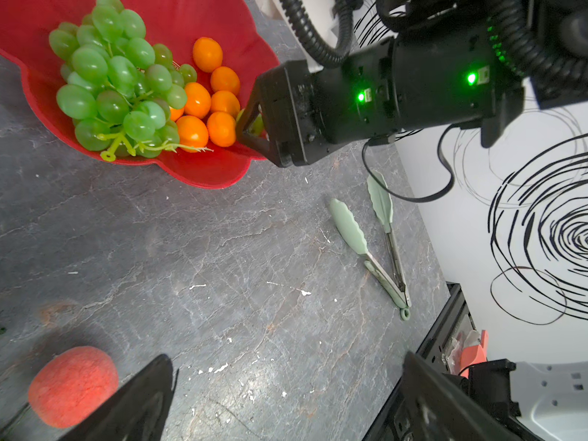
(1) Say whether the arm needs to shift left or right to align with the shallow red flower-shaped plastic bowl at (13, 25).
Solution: Left.
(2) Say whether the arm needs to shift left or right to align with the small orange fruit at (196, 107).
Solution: Left.
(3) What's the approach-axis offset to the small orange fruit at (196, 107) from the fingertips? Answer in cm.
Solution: 21.0 cm.
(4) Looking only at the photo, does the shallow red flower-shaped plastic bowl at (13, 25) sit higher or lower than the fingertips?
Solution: Higher.
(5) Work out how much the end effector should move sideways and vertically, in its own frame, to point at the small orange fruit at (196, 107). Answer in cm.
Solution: Left by 8.9 cm, up by 7.4 cm.
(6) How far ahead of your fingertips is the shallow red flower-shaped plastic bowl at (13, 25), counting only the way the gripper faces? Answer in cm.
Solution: 14.9 cm.
